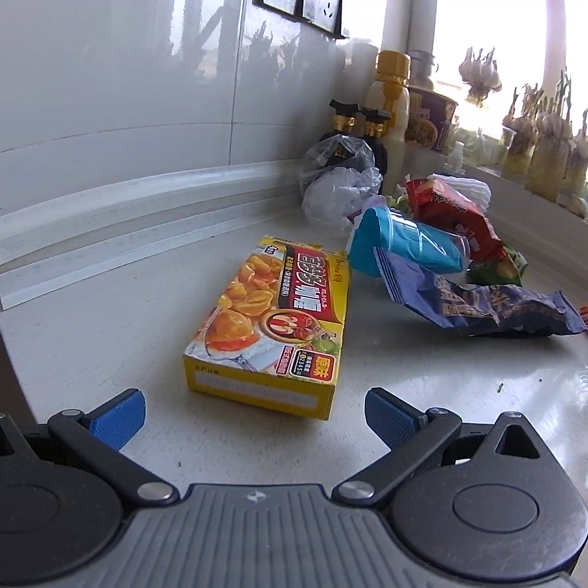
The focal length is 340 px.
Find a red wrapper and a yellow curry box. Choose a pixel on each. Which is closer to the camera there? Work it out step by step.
Red wrapper: pixel (437, 206), depth: about 22.2 cm
Yellow curry box: pixel (269, 344), depth: about 14.5 cm
Comparison: 14.5 < 22.2
Answer: yellow curry box
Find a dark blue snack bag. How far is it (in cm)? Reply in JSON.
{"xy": [513, 311], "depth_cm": 17.7}
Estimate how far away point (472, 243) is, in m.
0.23
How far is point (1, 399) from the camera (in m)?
0.23
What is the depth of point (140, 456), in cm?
11.7
